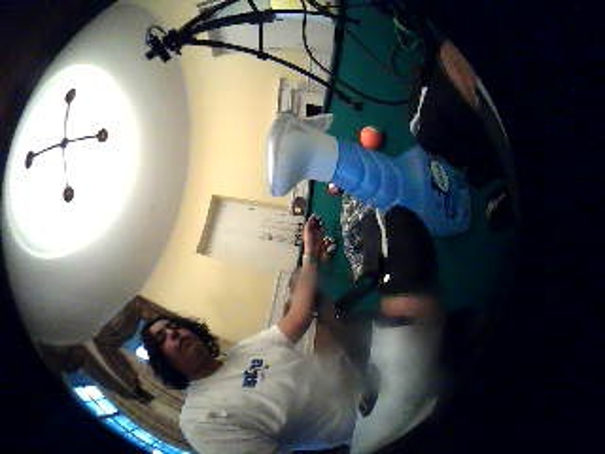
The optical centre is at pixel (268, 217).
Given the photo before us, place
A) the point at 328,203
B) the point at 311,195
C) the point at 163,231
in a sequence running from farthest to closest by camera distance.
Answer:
1. the point at 163,231
2. the point at 311,195
3. the point at 328,203

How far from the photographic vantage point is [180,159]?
3.289 m

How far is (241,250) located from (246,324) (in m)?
1.650

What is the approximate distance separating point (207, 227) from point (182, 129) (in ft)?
8.697

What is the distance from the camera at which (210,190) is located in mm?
3773

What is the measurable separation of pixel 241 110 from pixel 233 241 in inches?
120.61

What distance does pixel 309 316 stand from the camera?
0.467 meters

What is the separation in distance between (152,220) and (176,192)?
1000 millimetres

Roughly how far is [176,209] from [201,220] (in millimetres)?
795

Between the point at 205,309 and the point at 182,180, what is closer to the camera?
the point at 205,309

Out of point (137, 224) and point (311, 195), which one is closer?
point (311, 195)

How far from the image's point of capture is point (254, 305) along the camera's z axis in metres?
2.516

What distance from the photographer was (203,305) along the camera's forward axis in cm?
245.5

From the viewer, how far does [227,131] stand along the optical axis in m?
3.029

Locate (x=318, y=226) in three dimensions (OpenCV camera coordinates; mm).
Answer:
(205, 36, 580)

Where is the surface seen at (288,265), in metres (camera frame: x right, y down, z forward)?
(0.443, 1.074, 3.129)

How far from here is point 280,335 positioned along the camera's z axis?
1.476 ft

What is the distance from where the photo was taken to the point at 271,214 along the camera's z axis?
12.065ft

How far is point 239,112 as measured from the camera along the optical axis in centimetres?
277.6

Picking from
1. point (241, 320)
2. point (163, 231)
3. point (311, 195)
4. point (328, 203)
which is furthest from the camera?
point (163, 231)

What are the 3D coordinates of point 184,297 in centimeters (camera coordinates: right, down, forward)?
(-173.5, 167.3, 251.5)

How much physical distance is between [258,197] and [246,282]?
6.608 ft

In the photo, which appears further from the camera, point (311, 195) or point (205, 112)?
point (205, 112)
